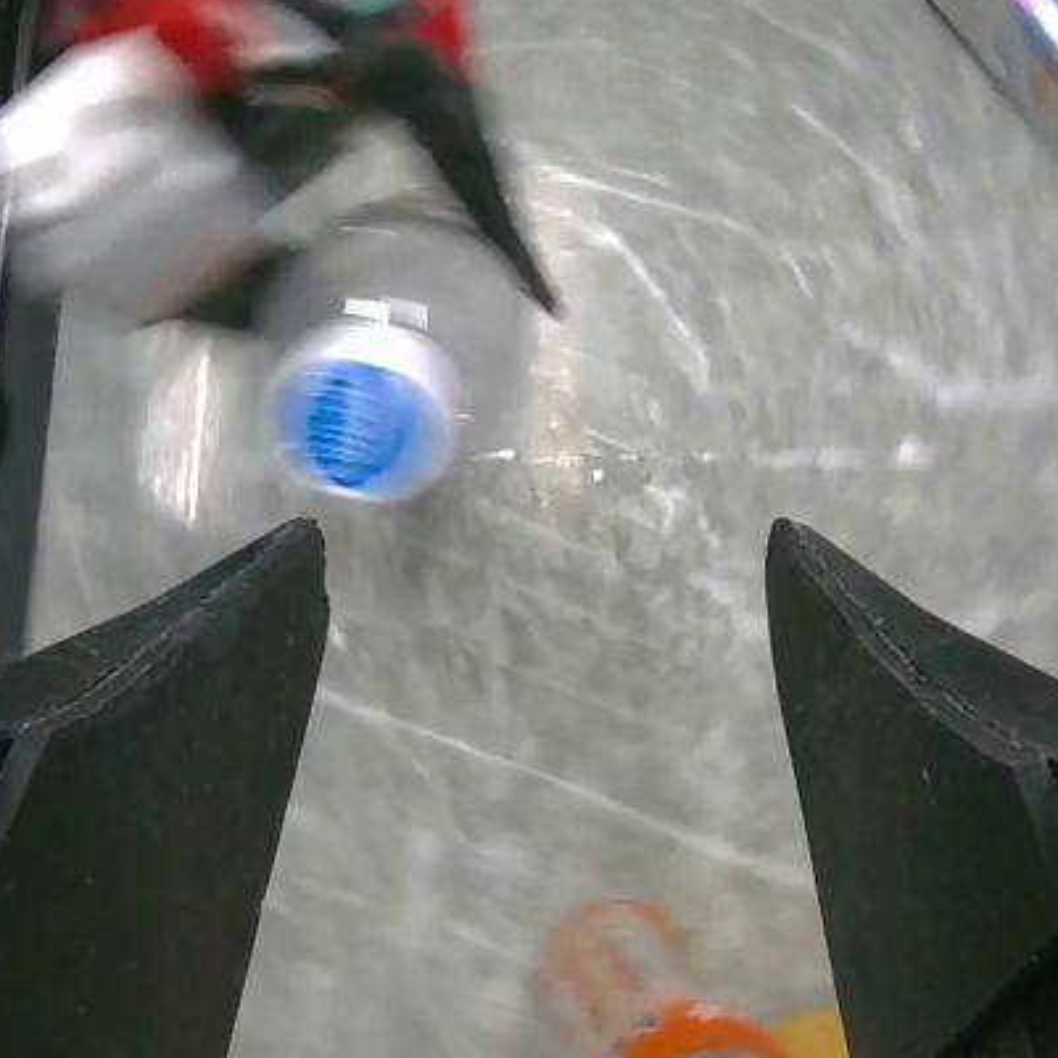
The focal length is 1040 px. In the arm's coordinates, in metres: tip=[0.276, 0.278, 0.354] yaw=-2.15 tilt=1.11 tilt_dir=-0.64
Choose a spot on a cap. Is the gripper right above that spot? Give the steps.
Cap: pixel (362, 404)
Going straight down, the gripper lands at: (481, 629)
Gap right in the picture: about -0.029 m
Gap up in the picture: about 0.030 m
Picture right, in the arm's axes = (cos(yaw), sin(yaw)) = (cos(-2.15), sin(-2.15)) = (-0.547, -0.837)
Picture up, in the arm's axes = (-sin(yaw), cos(yaw)) = (0.837, -0.547)
Move = gap right * picture right + gap up * picture up = -0.029 * (-0.547, -0.837) + 0.030 * (0.837, -0.547) = (0.041, 0.008) m
Goal = tip + move = (0.276, 0.278) + (0.041, 0.008) = (0.317, 0.286) m
Length of the move = sqrt(0.041^2 + 0.008^2) = 0.042 m
Lined up (within 0.02 m)? 0.042 >= 0.02, so no
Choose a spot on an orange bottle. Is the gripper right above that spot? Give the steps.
Orange bottle: pixel (626, 998)
Going straight down, the gripper lands at: (481, 629)
Gap right in the picture: about 0.048 m
Gap up in the picture: about -0.123 m
Picture right, in the arm's axes = (cos(yaw), sin(yaw)) = (cos(-2.15), sin(-2.15)) = (-0.547, -0.837)
Picture up, in the arm's axes = (-sin(yaw), cos(yaw)) = (0.837, -0.547)
Move = gap right * picture right + gap up * picture up = 0.048 * (-0.547, -0.837) + (-0.123) * (0.837, -0.547) = (-0.129, 0.027) m
Goal = tip + move = (0.276, 0.278) + (-0.129, 0.027) = (0.147, 0.305) m
Length of the move = sqrt((-0.129)^2 + 0.027^2) = 0.132 m
Lined up (within 0.02 m)? 0.132 >= 0.02, so no
